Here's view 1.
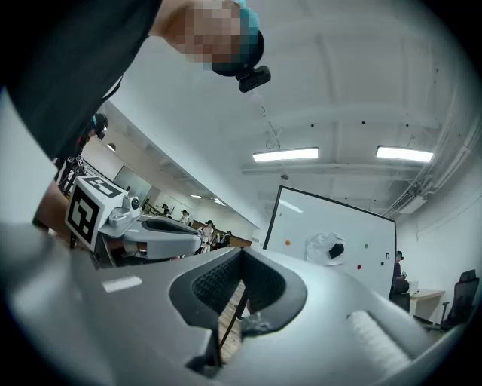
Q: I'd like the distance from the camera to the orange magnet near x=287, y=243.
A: Roughly 0.63 meters.
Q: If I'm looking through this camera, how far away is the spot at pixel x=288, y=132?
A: It's roughly 2.43 meters from the lens.
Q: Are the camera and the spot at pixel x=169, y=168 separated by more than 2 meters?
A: yes
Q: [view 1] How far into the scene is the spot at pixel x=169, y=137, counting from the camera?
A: 2.27 meters or so.
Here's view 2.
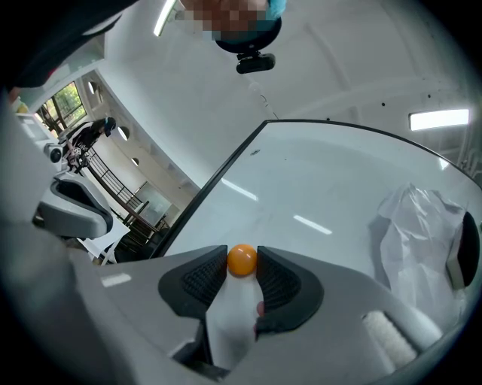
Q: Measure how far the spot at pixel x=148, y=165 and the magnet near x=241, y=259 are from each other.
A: It's about 5.93 meters.
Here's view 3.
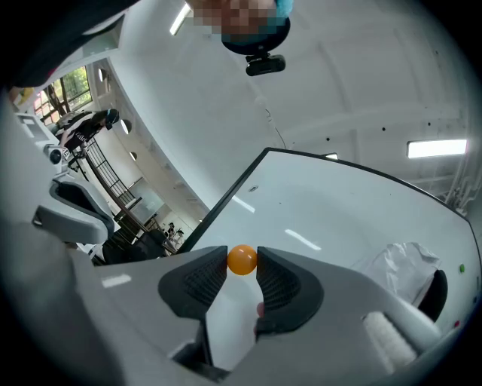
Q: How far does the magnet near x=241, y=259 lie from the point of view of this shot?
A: I'd say 0.10 meters.
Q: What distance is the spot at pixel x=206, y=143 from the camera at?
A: 2.90 meters from the camera.
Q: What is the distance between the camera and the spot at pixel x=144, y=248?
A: About 1.41 meters from the camera.
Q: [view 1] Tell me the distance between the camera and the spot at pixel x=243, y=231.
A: Maybe 5.39 meters.
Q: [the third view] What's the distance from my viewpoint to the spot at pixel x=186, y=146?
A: About 2.66 meters from the camera.
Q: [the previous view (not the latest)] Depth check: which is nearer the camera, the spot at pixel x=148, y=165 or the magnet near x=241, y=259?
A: the magnet near x=241, y=259
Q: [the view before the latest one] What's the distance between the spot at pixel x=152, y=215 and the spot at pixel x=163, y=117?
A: Close to 5.12 meters.
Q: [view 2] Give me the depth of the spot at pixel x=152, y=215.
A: The spot at pixel x=152, y=215 sits about 5.00 meters away.
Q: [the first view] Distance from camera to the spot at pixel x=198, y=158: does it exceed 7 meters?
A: no
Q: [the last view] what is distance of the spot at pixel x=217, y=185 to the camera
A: Roughly 3.47 meters from the viewpoint.
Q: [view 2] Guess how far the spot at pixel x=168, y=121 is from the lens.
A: Its depth is about 2.20 meters.
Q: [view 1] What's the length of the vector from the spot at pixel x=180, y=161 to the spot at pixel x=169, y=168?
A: Roughly 3.00 meters in a straight line.
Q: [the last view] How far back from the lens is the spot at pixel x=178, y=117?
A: About 2.21 meters.
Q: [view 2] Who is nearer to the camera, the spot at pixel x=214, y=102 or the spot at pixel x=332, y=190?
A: The closer one is the spot at pixel x=332, y=190.
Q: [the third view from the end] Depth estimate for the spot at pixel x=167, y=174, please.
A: Roughly 5.08 meters.
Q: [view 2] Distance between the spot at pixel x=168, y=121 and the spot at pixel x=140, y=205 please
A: My estimate is 4.79 meters.
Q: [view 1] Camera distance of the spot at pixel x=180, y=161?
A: That's 2.62 meters.
